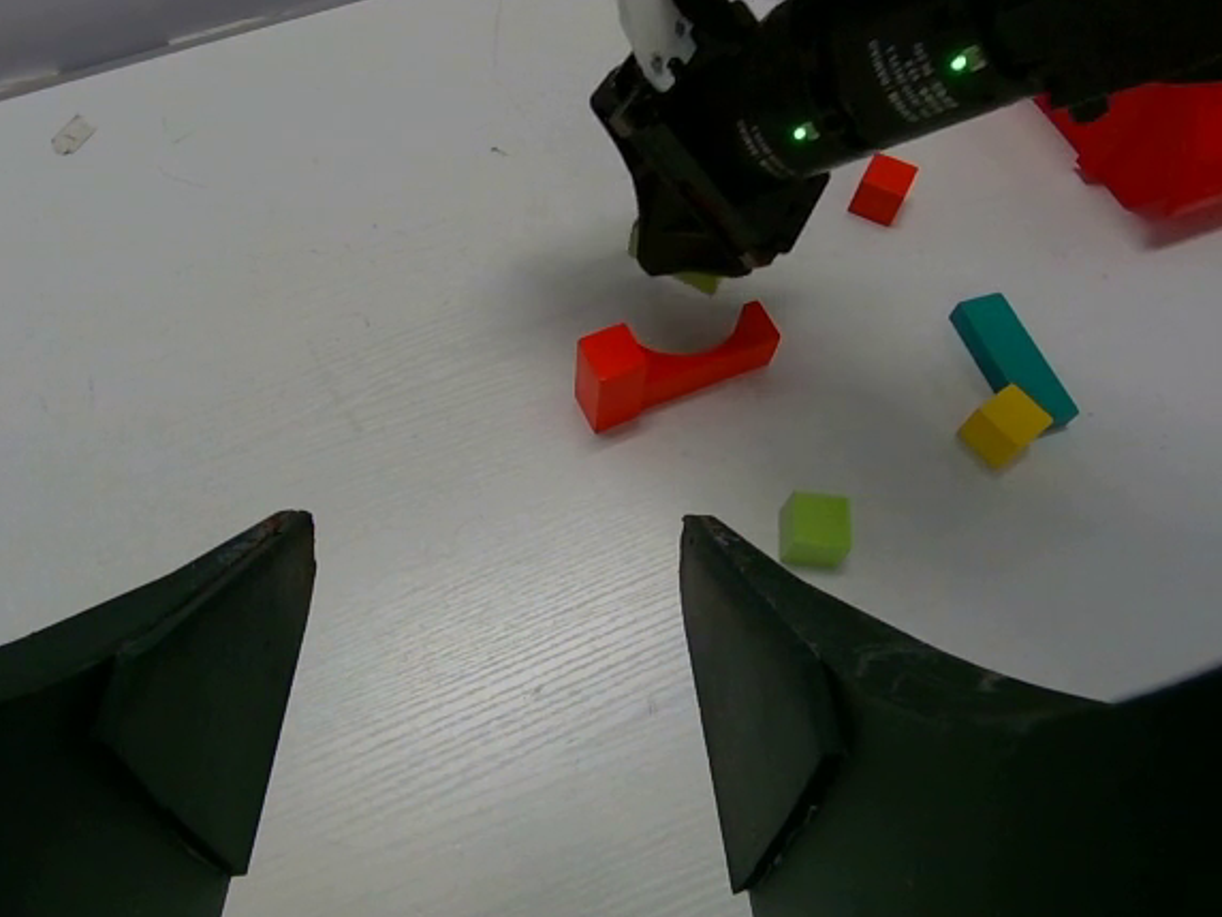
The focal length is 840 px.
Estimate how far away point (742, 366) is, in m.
0.421
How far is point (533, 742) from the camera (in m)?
0.350
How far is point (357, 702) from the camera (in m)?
0.359
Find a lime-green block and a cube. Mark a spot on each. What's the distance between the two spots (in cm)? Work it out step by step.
Lime-green block: pixel (817, 520), depth ≈ 36.6 cm
Cube: pixel (1011, 420), depth ≈ 38.8 cm
Gap in the image plane ≈ 10.9 cm
Depth gap = 38.8 - 36.6 = 2.2 cm
Straight-line distance = √(gap in the image plane² + depth gap²) = √(10.9² + 2.2²) = 11.1 cm
